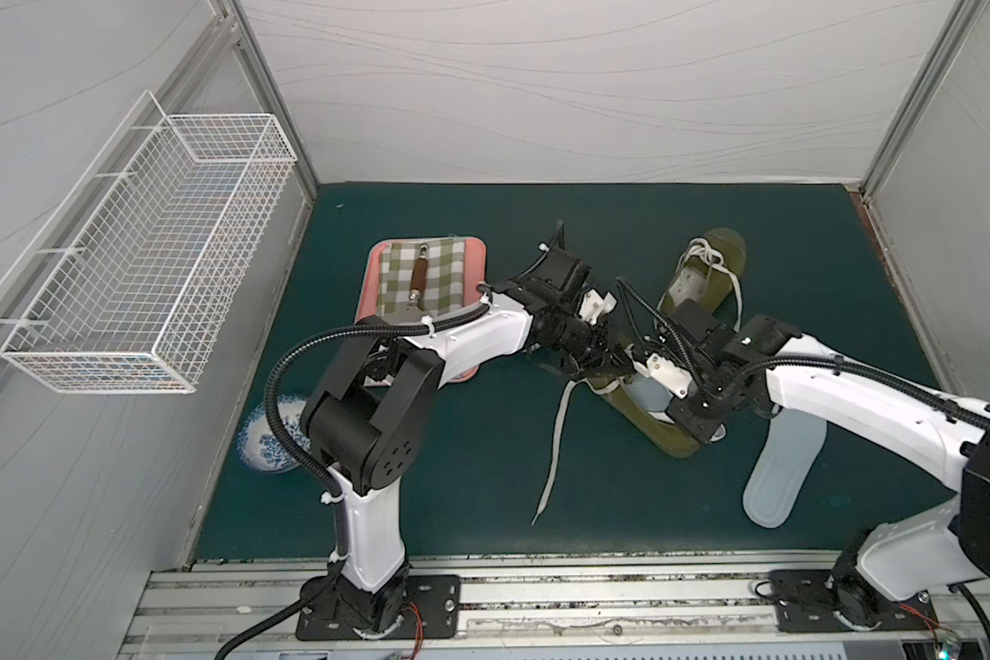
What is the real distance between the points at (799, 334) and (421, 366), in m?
0.37
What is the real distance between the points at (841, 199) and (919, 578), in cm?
83.2
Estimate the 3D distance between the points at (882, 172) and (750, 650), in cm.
91.6
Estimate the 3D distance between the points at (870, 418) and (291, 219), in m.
1.11
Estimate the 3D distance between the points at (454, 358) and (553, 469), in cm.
38.9
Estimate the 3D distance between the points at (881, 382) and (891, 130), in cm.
80.5
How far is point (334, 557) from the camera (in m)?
0.59
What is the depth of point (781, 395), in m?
0.58
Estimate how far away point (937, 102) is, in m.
1.07
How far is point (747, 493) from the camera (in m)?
0.83
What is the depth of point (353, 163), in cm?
121.3
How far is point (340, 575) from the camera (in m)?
0.64
